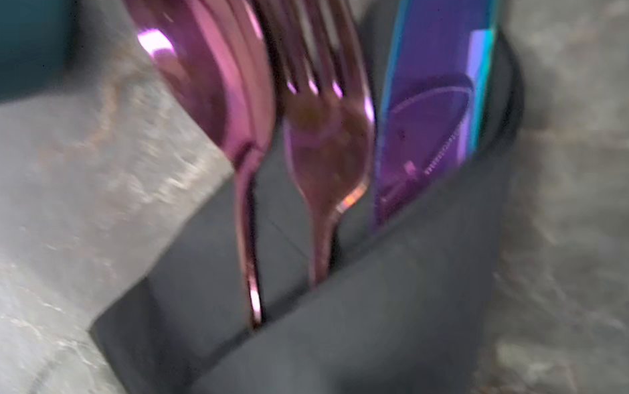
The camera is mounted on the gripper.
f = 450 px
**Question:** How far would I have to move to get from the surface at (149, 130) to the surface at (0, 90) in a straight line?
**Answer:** around 5 cm

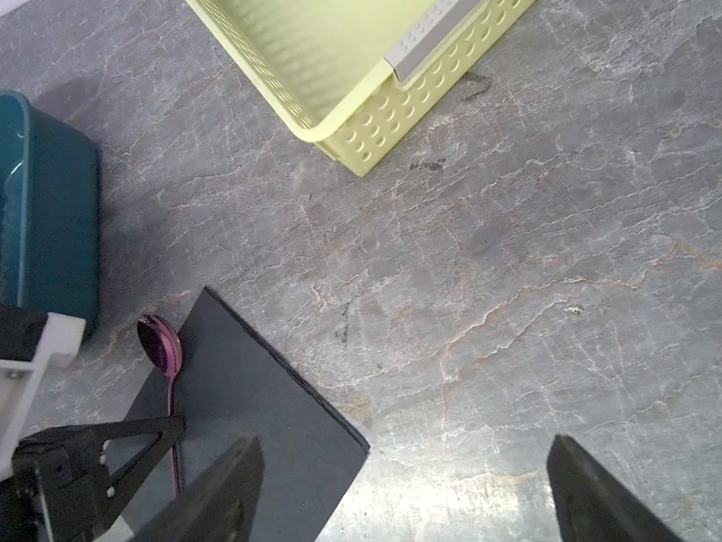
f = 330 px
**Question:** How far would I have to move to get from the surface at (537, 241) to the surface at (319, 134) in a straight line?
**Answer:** around 16 cm

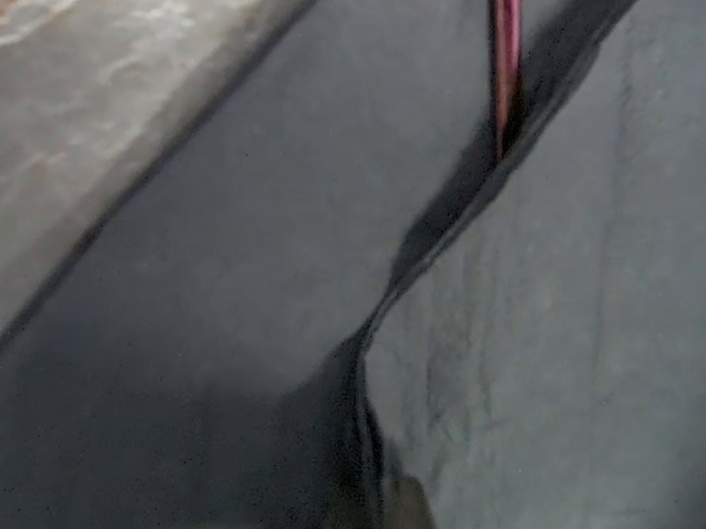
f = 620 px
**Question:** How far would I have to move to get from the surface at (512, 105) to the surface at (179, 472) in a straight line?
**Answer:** around 7 cm

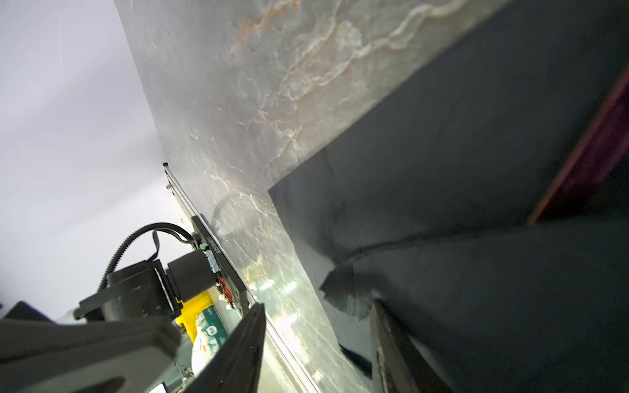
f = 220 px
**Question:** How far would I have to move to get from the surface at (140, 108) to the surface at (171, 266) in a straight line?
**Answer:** around 34 cm

